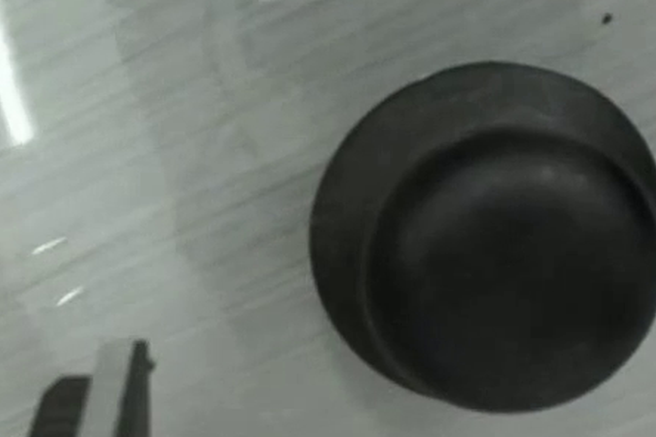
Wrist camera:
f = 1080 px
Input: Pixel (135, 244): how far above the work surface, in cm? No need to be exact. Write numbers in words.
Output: zero centimetres
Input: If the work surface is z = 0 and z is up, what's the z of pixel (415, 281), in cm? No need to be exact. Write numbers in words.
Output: seven centimetres
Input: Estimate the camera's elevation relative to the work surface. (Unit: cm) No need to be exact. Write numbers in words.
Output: twenty-two centimetres
